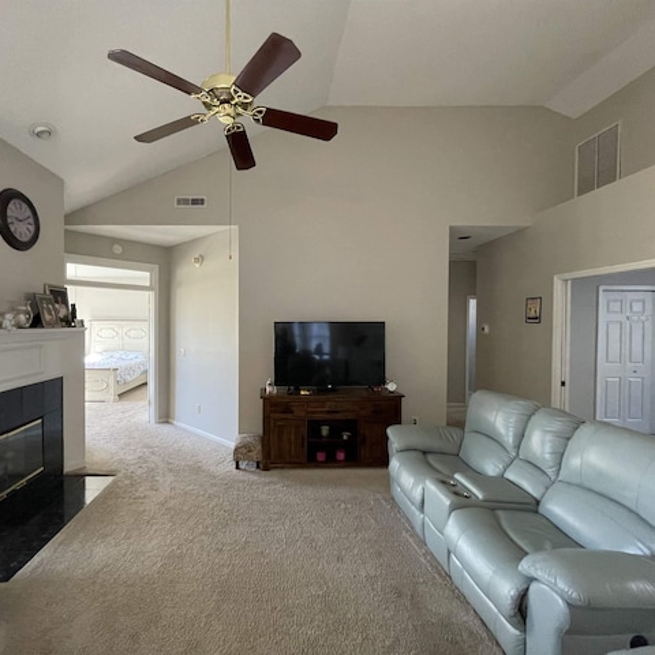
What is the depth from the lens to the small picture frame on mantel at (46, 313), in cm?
350.4
